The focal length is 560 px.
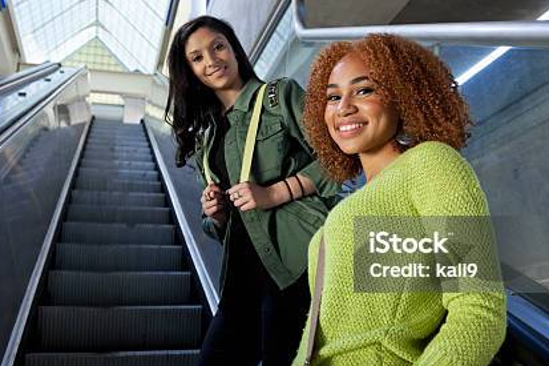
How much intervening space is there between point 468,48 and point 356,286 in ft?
3.95

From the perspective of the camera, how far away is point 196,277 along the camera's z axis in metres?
3.76

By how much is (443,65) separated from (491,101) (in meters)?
0.77

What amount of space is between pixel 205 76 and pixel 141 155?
635cm

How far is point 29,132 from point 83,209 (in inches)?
54.8

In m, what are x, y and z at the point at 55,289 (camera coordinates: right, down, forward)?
(-1.43, 0.69, 3.68)

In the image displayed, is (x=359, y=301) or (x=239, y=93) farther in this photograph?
(x=239, y=93)

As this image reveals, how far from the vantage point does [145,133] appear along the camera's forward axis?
34.9ft

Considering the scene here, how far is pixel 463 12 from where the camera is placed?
7.10m

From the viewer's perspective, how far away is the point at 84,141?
8.25m

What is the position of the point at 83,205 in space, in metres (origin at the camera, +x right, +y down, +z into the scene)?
(-1.77, 0.21, 5.17)

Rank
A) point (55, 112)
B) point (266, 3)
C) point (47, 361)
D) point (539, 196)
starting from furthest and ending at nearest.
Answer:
point (266, 3) → point (55, 112) → point (47, 361) → point (539, 196)

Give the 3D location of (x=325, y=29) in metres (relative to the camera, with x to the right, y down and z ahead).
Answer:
(0.26, -0.79, 2.83)

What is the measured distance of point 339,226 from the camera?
1168mm

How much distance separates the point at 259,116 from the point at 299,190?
1.10ft

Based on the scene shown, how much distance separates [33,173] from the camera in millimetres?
3862

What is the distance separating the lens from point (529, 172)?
1.75 metres

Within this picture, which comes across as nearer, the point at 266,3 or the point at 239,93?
the point at 239,93

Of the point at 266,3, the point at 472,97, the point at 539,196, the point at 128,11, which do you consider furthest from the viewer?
the point at 128,11

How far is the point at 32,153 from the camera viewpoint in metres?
3.90

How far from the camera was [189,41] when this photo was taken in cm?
215

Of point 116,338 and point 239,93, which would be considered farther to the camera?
point 116,338

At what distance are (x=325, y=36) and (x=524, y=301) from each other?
1.82 metres
